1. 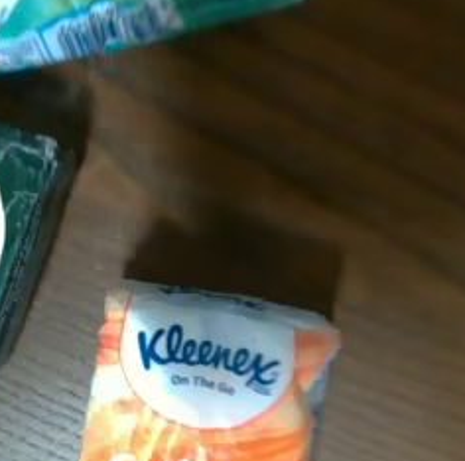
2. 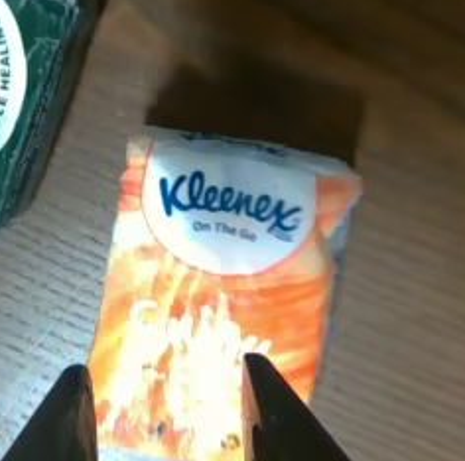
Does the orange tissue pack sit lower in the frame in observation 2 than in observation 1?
No
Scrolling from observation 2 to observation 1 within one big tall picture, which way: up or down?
Up
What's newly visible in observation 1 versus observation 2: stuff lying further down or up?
Up
